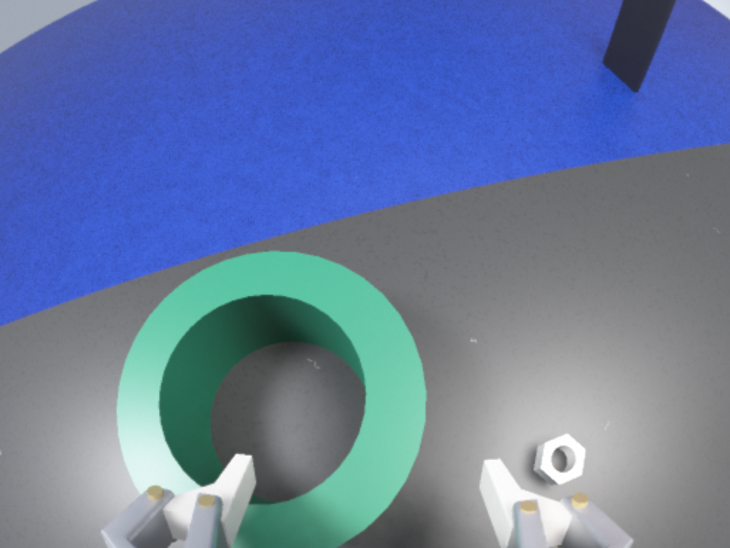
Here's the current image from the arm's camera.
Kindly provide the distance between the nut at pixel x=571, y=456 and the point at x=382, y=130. 1.25 meters.
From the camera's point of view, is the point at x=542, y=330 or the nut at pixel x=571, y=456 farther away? The point at x=542, y=330.
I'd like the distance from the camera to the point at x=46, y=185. 1.30 meters.
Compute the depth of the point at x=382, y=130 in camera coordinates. 1.27 meters.
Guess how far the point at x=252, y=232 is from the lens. 1.08 meters.
